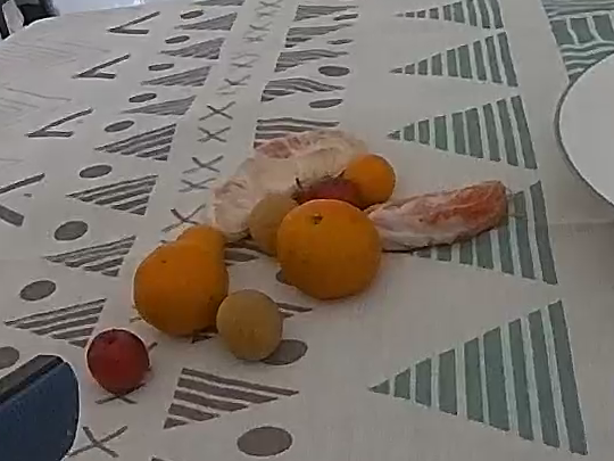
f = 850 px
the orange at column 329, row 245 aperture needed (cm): 4.1
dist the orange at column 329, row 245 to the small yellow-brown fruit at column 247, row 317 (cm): 4.3
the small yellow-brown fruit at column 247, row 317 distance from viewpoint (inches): 12.5
